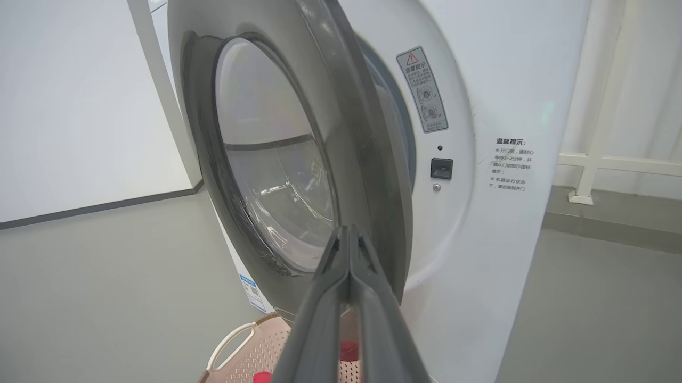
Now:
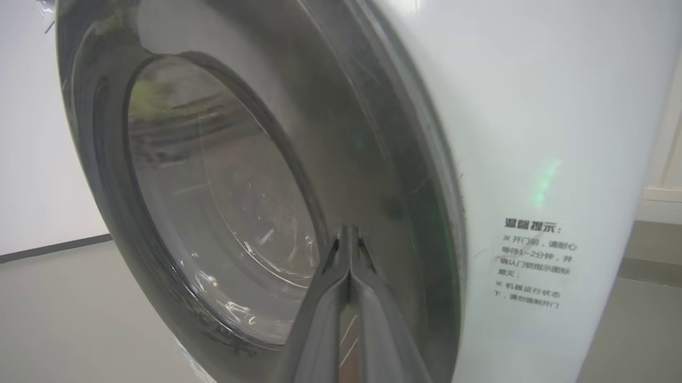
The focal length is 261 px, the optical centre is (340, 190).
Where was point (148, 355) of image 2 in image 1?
[214, 276]
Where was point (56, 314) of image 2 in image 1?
[129, 248]
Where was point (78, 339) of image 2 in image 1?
[153, 265]
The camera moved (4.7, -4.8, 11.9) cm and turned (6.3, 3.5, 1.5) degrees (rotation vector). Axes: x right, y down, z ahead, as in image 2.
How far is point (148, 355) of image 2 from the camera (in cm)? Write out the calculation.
In image 1: (214, 276)
Lens distortion: too large to triangulate
Depth ≈ 62.7 cm
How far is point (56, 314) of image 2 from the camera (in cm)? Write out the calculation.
In image 1: (129, 248)
Lens distortion: too large to triangulate
Depth ≈ 77.3 cm
